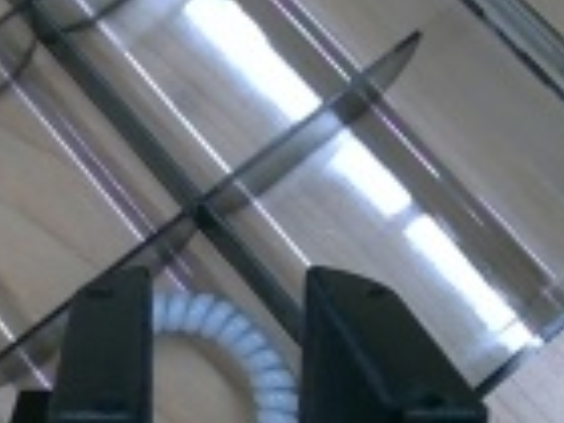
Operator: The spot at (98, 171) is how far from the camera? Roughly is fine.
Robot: ~8 inches
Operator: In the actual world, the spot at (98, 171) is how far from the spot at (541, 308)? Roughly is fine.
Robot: ~4 inches
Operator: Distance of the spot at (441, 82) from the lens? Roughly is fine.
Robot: ~9 inches
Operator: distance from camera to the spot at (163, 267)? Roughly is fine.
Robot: ~8 inches
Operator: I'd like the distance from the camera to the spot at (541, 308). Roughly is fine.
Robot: ~8 inches
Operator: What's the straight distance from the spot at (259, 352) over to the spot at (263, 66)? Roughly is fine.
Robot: ~3 inches
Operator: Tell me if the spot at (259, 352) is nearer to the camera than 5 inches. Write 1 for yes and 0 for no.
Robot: 0
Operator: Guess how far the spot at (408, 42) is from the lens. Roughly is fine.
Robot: ~8 inches
